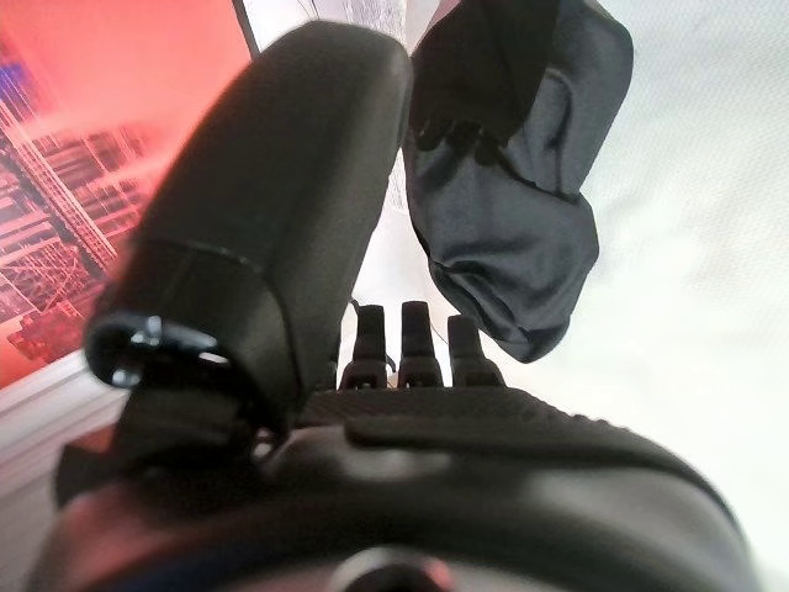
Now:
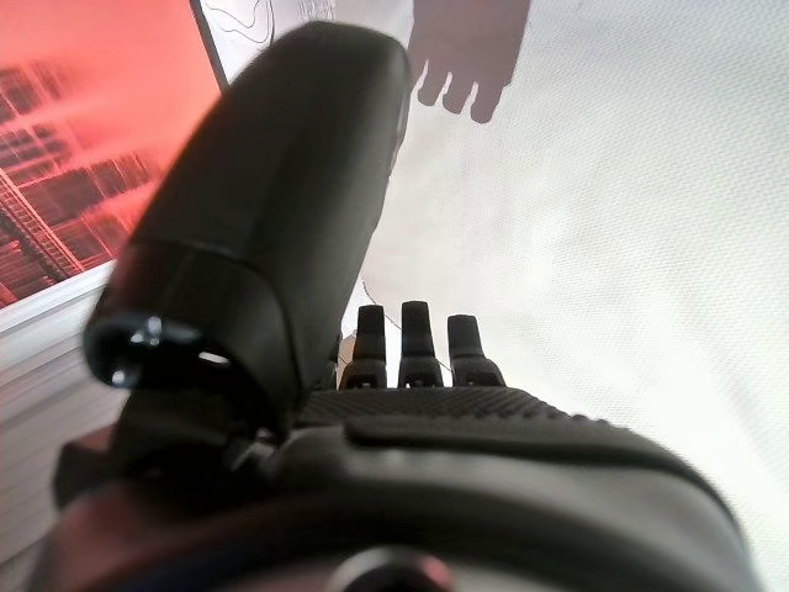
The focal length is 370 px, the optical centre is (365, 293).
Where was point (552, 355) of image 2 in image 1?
[667, 404]
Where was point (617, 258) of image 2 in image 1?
[750, 296]
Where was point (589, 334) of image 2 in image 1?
[716, 382]
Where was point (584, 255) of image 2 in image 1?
[707, 293]
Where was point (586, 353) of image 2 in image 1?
[711, 403]
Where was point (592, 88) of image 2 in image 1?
[710, 113]
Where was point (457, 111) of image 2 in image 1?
hidden
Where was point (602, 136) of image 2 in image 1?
[725, 163]
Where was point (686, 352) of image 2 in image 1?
out of view
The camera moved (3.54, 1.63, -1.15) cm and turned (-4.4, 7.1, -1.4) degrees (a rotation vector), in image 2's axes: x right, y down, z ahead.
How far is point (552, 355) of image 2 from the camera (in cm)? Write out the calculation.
In image 1: (667, 404)
Lens distortion: small
With the camera's turn undone = (667, 404) rotated by (4.4, -7.1, 1.4) degrees = (590, 372)
Shift in x = 590 - 552 = 38 px
Pixels from centre = 590 - 365 = 225 px
Depth = (focal length * move right - pixels from centre * move ahead) / shift = (370 * 3.54 - 225 * (-1.15)) / 38 = (1309.8 - (-258.75)) / 38 = 1568.55 / 38 = 41.3 cm
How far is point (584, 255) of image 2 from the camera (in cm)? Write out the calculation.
In image 1: (707, 293)
Lens distortion: small
With the camera's turn undone = (707, 293) rotated by (4.4, -7.1, 1.4) degrees = (631, 273)
Shift in x = 631 - 584 = 47 px
Pixels from centre = 631 - 365 = 266 px
Depth = (focal length * move right - pixels from centre * move ahead) / shift = (370 * 3.54 - 266 * (-1.15)) / 47 = (1309.8 - (-305.9)) / 47 = 1615.7 / 47 = 34.4 cm
